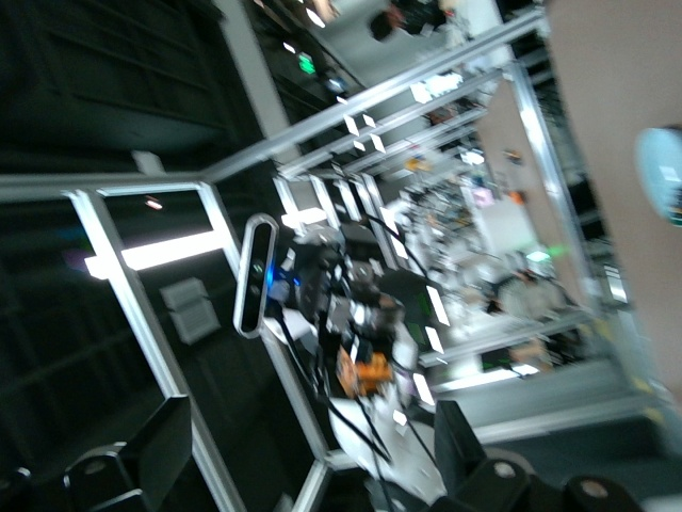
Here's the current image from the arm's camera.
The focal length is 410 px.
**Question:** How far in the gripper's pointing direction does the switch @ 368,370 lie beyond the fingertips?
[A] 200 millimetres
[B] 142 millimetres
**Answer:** [A]

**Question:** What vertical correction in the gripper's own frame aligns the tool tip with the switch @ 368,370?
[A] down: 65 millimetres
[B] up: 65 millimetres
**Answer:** [A]

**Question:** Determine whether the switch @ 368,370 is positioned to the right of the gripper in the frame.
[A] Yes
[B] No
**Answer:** [A]

